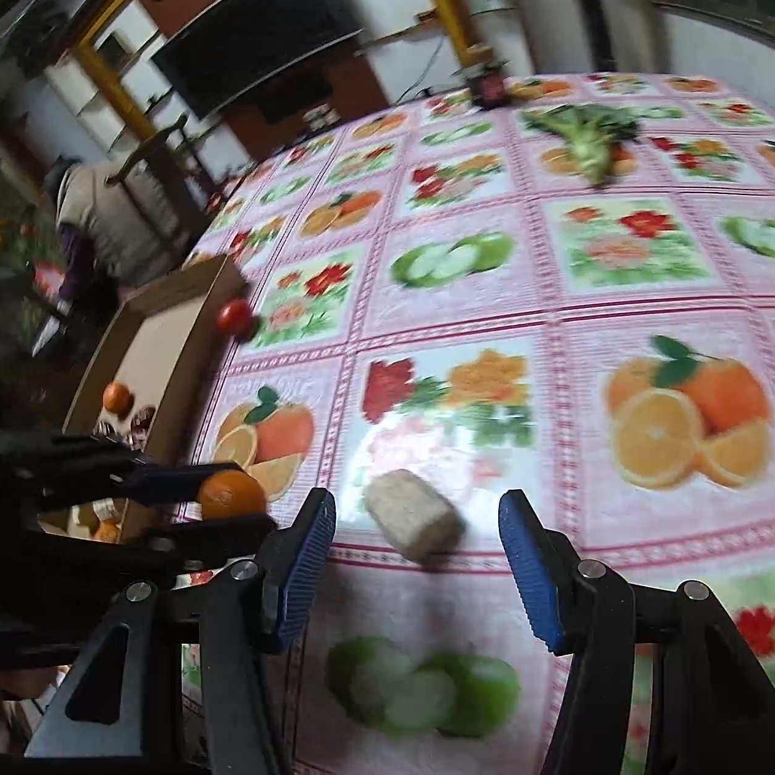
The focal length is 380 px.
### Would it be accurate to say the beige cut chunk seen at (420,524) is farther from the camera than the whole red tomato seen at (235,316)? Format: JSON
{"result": "no"}

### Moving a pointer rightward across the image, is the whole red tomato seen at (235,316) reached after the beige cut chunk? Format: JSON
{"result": "no"}

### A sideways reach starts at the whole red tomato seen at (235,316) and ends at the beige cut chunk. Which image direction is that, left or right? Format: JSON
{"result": "right"}

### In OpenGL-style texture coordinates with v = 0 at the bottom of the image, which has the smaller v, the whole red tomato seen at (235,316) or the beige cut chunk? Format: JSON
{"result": "the beige cut chunk"}

